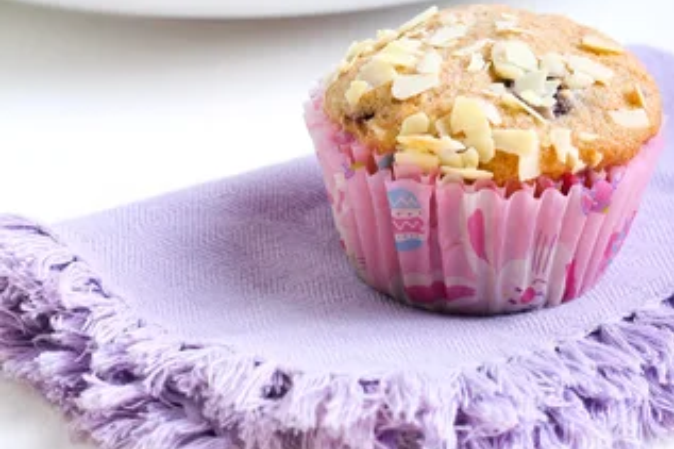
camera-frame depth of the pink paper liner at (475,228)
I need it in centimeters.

about 60.1 cm

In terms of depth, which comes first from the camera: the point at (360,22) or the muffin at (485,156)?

the muffin at (485,156)

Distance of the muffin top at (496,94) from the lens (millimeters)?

about 608 mm

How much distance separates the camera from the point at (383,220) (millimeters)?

about 606 mm

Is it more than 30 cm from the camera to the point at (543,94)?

yes

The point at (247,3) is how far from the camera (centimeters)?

about 72.9 cm

